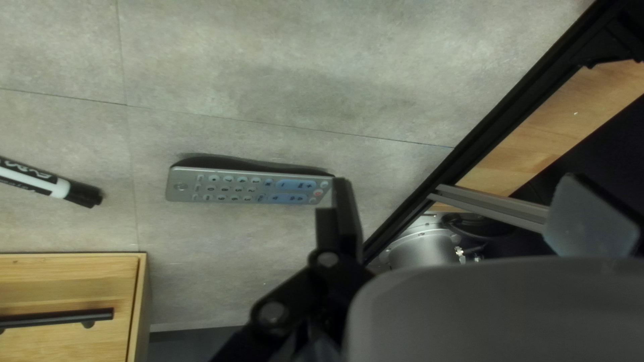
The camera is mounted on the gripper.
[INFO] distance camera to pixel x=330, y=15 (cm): 23
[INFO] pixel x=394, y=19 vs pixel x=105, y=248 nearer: pixel x=394, y=19
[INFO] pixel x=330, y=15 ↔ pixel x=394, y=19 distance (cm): 4
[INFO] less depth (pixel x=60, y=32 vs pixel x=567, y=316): pixel x=567, y=316
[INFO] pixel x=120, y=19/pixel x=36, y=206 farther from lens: pixel x=36, y=206
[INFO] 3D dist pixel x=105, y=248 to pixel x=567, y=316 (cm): 46
